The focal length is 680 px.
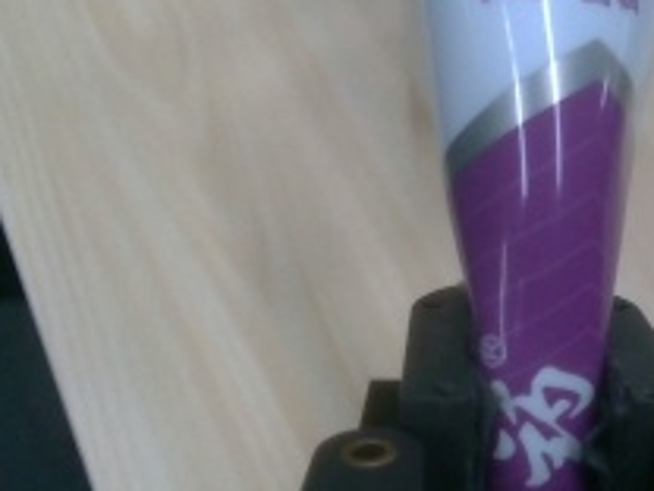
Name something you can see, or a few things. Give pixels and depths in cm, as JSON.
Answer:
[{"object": "tube", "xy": [542, 234], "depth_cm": 7.7}]

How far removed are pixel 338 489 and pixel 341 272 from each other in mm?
137

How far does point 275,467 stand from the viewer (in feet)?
0.592

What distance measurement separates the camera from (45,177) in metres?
0.229

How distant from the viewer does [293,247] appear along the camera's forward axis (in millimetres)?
206

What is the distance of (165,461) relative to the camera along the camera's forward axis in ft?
0.610

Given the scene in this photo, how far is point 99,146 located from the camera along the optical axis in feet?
0.759

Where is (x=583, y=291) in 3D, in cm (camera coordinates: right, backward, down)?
(3.0, -7.7, 0.5)

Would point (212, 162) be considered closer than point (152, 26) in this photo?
Yes

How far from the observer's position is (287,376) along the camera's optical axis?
19.0 centimetres

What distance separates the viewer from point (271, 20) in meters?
0.242

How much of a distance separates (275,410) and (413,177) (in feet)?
0.263

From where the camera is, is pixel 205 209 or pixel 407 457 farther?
pixel 205 209

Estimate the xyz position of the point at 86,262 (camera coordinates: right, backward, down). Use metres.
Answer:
(-0.068, -0.215, 0.006)

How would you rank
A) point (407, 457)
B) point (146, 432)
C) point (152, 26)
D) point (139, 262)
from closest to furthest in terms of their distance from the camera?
point (407, 457)
point (146, 432)
point (139, 262)
point (152, 26)

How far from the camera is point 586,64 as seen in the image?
74mm

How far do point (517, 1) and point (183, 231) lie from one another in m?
0.154

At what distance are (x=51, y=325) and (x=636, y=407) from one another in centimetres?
17.7
